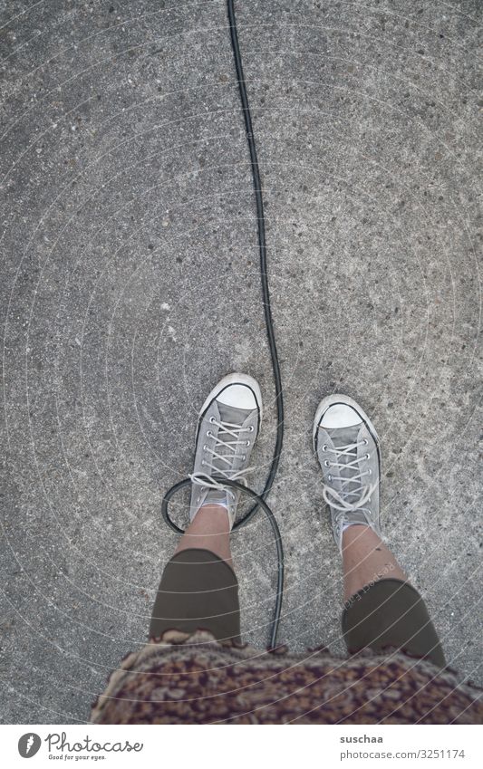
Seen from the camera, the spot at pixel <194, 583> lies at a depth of 96 cm.
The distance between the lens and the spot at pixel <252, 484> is 111 cm.
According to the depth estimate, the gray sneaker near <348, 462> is 109 cm from the camera.
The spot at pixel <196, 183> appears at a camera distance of 107 cm.
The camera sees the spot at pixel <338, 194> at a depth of 106 cm.
